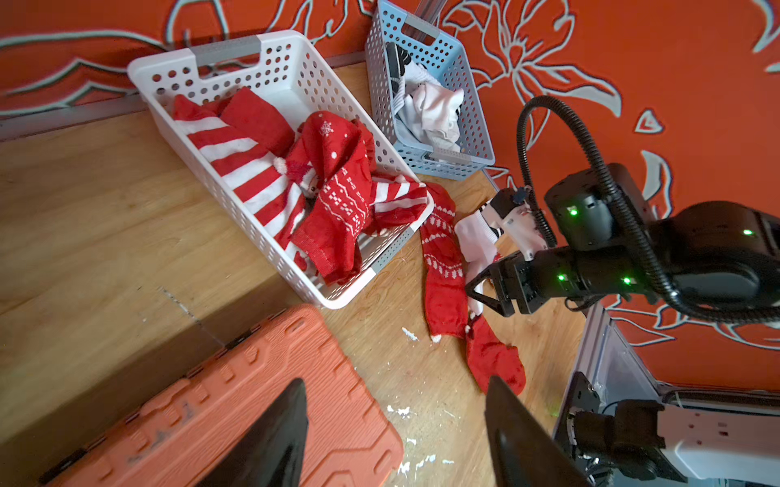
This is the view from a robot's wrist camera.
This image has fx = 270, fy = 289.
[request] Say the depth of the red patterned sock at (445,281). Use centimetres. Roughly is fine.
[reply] 45 cm
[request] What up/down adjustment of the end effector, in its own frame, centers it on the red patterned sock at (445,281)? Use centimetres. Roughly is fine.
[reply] Down 18 cm
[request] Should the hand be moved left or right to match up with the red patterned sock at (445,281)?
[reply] Right
